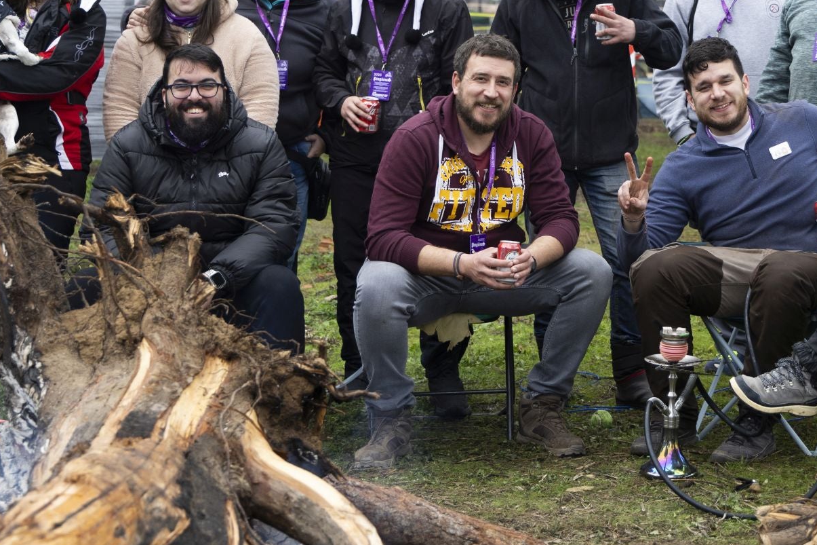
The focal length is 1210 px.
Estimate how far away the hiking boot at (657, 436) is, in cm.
424.6
